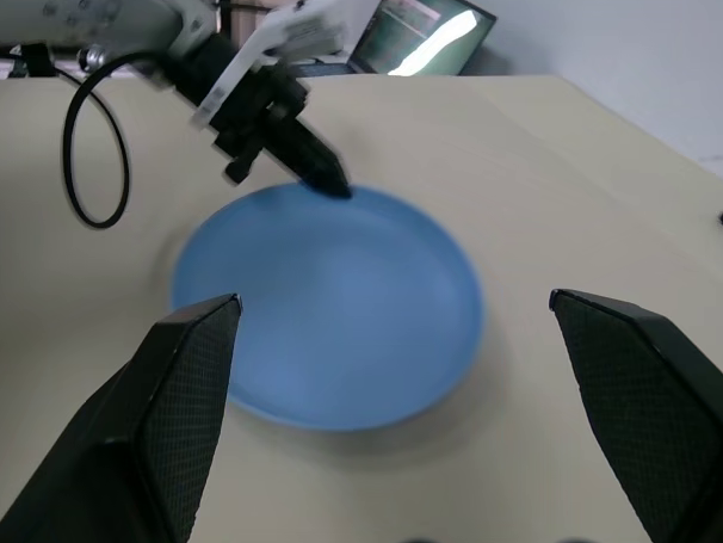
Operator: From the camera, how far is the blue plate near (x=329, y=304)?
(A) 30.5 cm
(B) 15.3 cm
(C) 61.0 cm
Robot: (A) 30.5 cm
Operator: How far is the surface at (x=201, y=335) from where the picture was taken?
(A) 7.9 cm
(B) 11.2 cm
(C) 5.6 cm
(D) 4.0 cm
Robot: (A) 7.9 cm
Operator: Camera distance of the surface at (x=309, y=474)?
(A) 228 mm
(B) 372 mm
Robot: (A) 228 mm
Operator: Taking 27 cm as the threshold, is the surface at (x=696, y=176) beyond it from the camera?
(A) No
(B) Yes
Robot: (B) Yes
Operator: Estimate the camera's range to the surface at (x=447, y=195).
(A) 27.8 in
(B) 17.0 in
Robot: (B) 17.0 in
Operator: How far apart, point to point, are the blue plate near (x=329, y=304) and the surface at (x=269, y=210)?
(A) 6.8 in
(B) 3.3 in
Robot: (B) 3.3 in
